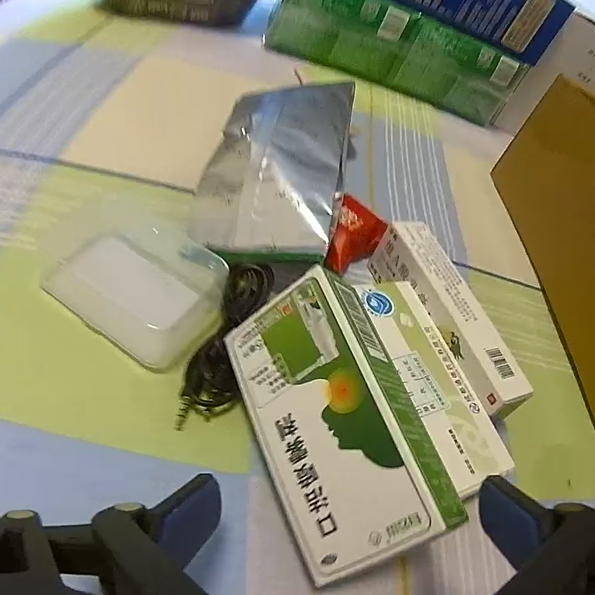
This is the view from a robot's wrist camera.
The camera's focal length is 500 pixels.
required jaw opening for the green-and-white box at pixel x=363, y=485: 6 centimetres
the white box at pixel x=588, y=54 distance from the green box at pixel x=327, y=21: 29 centimetres
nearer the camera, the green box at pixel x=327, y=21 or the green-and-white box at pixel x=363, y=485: the green-and-white box
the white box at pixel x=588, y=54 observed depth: 43 centimetres
